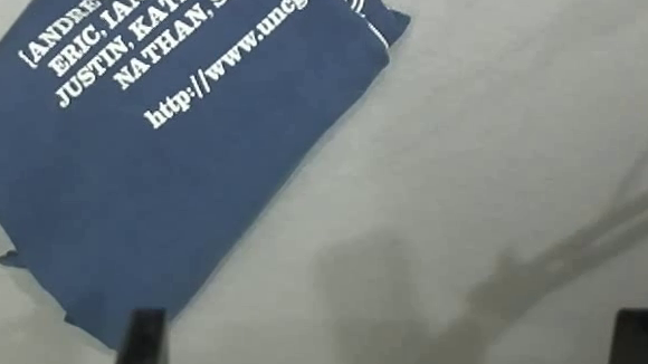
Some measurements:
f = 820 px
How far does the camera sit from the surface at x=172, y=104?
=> 18.4 inches
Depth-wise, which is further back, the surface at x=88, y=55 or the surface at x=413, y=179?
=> the surface at x=413, y=179
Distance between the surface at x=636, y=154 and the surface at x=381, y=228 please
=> 6.8 inches
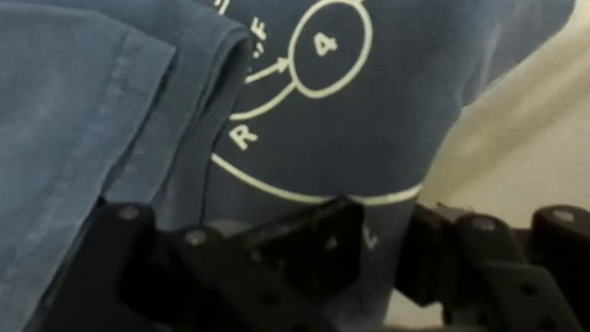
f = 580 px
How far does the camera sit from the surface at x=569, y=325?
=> 3.6 inches
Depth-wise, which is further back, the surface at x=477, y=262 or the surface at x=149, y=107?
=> the surface at x=149, y=107
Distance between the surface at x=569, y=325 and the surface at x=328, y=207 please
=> 2.2 inches
